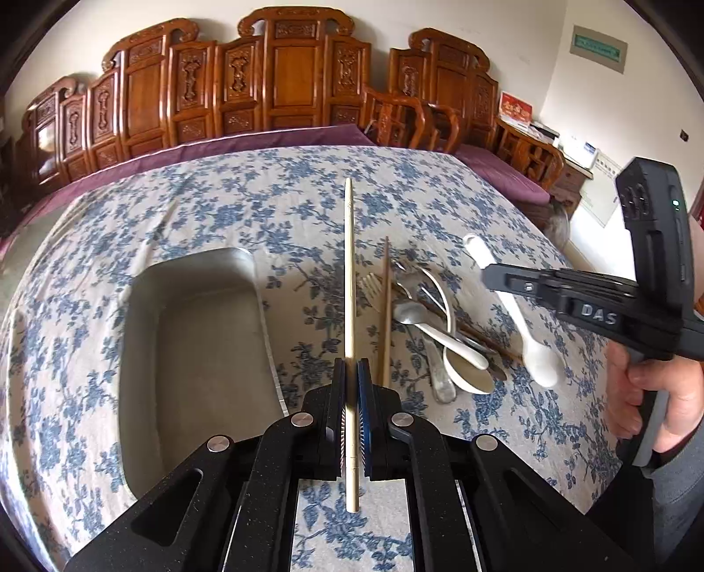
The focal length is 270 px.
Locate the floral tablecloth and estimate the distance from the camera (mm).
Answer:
[220,211], 355 mm

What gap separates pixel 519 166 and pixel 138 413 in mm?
1624

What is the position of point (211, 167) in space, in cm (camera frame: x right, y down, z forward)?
(-29.0, -27.4, 45.9)

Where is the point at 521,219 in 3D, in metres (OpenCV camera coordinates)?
(0.364, -0.172, 0.479)

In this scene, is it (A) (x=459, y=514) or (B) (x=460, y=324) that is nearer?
(A) (x=459, y=514)

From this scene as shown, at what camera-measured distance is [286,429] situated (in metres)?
0.075

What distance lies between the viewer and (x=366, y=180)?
466 millimetres

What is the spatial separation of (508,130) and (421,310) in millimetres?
1504

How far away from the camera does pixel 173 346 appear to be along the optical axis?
212 millimetres

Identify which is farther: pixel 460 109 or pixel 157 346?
pixel 460 109

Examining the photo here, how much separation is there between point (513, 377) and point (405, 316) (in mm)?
135

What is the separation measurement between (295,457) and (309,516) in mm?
134

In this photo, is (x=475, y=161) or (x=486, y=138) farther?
(x=486, y=138)

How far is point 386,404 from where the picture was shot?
0.092 metres

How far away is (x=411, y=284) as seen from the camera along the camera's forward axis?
0.280 metres

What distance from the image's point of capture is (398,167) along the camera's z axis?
532 millimetres

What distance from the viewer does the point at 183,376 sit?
0.644ft

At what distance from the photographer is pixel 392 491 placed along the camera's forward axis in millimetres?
163

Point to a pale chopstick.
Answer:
[349,273]
